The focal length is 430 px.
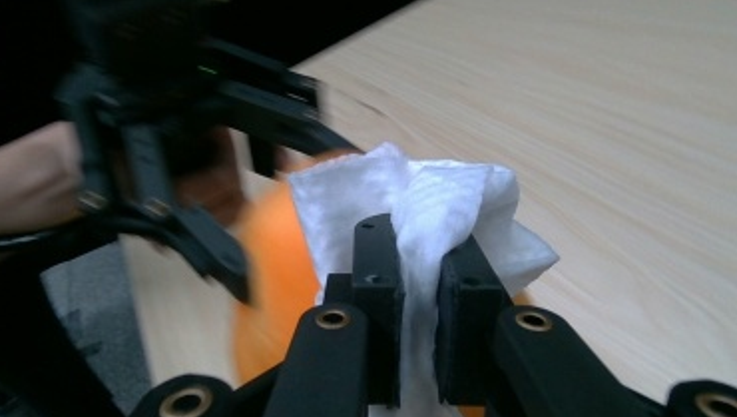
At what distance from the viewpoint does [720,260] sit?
0.223 metres

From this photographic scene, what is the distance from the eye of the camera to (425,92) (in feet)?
1.399

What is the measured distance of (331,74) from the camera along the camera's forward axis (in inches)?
20.34

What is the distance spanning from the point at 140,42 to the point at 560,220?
0.800 feet

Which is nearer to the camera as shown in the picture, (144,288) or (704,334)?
(704,334)

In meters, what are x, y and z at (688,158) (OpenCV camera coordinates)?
(0.205, -0.032, 0.278)

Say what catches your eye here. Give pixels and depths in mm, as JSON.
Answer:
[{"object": "toy", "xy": [275, 268], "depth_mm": 109}, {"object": "wipe", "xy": [441, 208], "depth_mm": 87}]

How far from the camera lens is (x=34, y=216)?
0.906ft

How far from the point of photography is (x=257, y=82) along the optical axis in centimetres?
20.7

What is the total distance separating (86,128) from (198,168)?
2.10 inches

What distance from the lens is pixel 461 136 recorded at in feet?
1.186

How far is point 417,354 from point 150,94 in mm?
159

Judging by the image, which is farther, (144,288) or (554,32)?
(554,32)

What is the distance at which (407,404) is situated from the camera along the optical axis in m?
0.082

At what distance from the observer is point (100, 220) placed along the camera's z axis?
0.150 metres

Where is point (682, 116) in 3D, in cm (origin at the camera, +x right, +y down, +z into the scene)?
(22.2, -6.5, 30.7)

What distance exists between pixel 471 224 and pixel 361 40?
53.1cm

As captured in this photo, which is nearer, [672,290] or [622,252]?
[672,290]
